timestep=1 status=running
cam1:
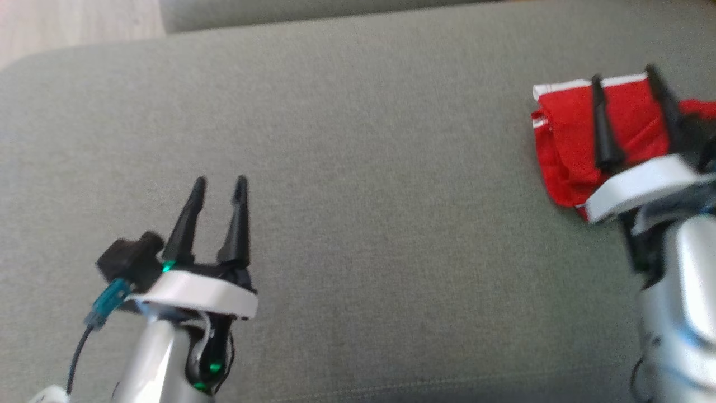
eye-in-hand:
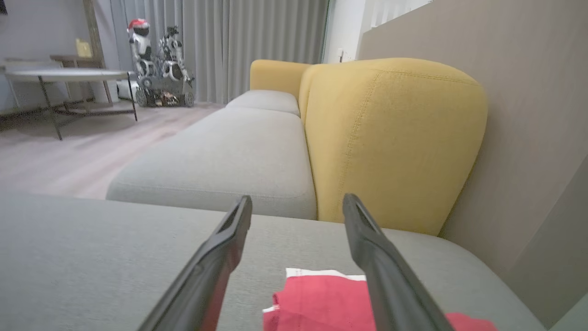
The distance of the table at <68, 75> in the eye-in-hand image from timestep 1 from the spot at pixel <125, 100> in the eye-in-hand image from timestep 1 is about 168 cm.
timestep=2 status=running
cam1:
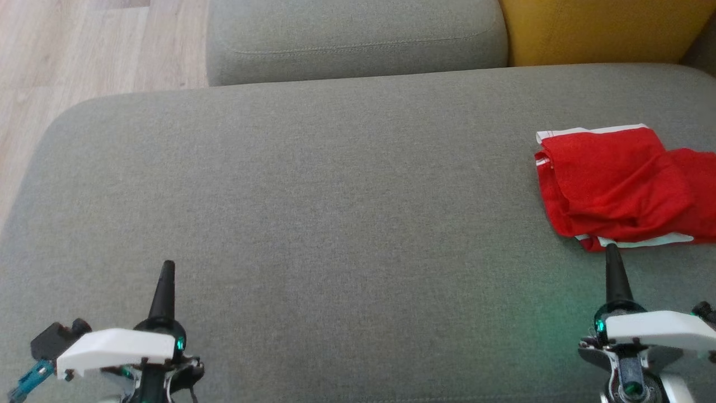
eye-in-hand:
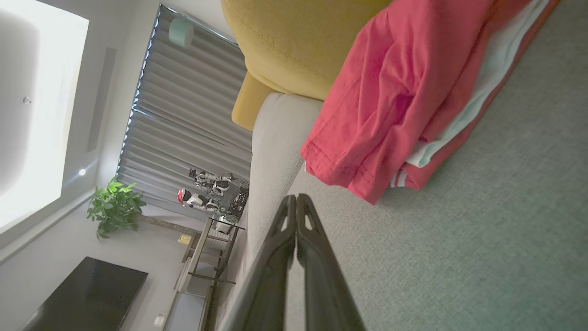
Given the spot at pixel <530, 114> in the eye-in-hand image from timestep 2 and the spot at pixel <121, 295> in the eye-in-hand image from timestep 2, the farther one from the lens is the spot at pixel <121, 295> in the eye-in-hand image from timestep 2.
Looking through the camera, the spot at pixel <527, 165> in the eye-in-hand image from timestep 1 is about 39 cm away.
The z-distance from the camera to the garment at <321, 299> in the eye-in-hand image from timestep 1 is 21 cm.
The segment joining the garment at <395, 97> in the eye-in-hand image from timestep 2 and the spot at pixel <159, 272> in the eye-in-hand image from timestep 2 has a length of 345 cm.
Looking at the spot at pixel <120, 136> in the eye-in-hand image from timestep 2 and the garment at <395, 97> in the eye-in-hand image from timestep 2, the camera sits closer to the garment at <395, 97> in the eye-in-hand image from timestep 2.
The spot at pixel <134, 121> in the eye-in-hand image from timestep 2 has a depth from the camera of 343 cm.
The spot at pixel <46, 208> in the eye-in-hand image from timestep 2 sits 270 cm from the camera.
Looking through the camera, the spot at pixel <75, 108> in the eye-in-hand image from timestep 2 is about 269 cm away.
